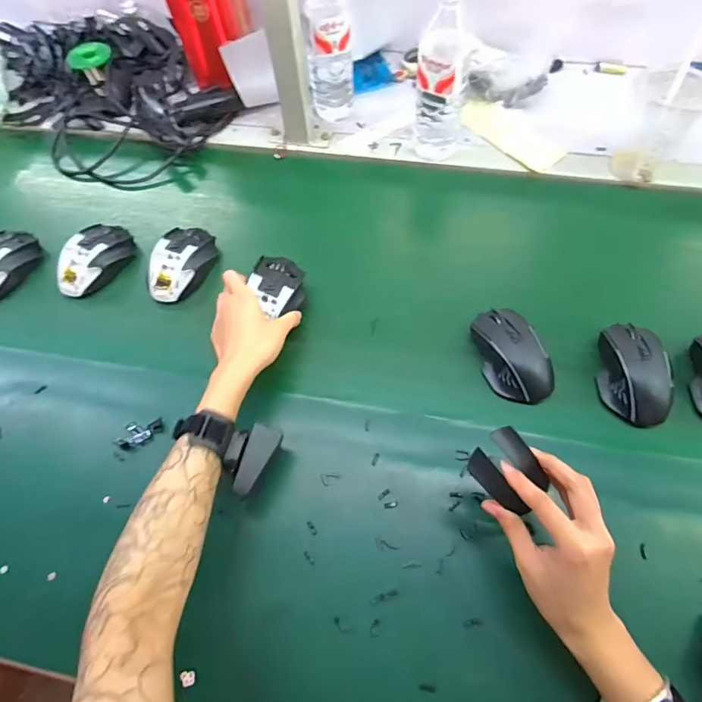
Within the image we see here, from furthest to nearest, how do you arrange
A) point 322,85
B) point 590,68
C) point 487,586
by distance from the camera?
point 590,68, point 322,85, point 487,586

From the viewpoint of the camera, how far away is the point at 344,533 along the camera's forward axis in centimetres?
45.9

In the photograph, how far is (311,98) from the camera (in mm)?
752

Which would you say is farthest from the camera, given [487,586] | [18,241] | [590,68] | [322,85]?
[590,68]

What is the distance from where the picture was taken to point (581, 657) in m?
0.357

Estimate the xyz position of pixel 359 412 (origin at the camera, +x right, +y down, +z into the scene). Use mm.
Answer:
(10, 69, 523)

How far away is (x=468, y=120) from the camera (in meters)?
0.764

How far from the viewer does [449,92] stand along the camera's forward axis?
60.9cm

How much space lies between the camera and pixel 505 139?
75.2 centimetres

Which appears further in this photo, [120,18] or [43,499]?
[120,18]

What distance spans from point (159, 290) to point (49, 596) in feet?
1.155

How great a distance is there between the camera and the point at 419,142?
0.705 meters

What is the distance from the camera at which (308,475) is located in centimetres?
49.0

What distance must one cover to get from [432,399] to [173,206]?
0.642 metres

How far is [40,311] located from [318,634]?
53.0 cm

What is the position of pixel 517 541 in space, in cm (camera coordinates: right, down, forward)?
(13.7, 15.7, 38.4)

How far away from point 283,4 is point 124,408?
0.515 meters

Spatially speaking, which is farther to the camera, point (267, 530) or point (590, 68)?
point (590, 68)

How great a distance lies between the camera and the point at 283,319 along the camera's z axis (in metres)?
0.522

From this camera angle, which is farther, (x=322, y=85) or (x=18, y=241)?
(x=322, y=85)

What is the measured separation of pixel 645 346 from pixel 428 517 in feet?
0.980

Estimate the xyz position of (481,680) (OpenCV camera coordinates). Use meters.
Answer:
(0.110, 0.279, 0.396)

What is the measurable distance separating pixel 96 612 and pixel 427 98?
68.0 centimetres
